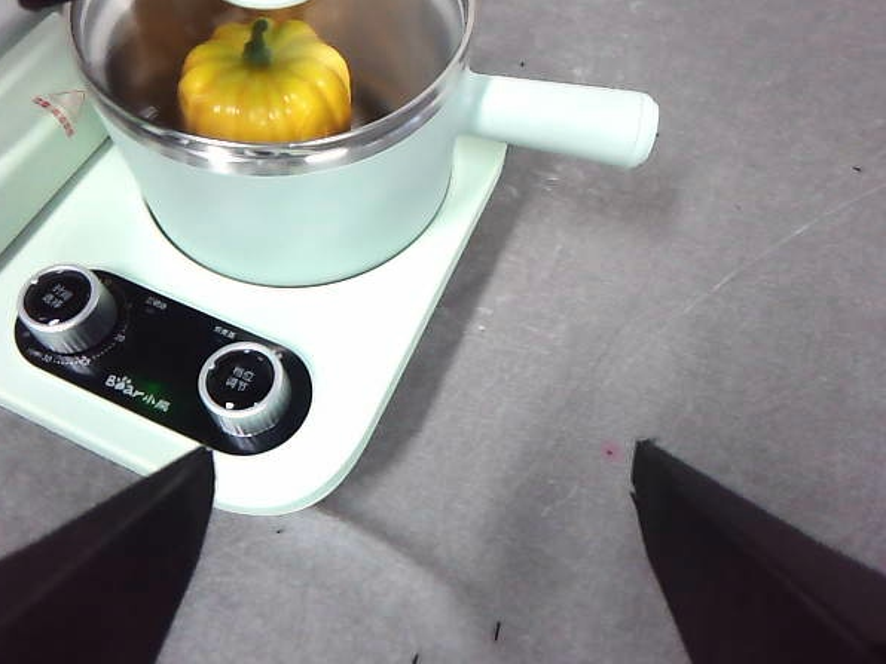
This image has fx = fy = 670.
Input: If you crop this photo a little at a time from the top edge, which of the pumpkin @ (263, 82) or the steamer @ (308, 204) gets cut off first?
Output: The pumpkin
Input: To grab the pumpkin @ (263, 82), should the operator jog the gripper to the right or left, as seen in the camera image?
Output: Left
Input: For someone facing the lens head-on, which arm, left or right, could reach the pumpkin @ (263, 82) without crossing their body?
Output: Right
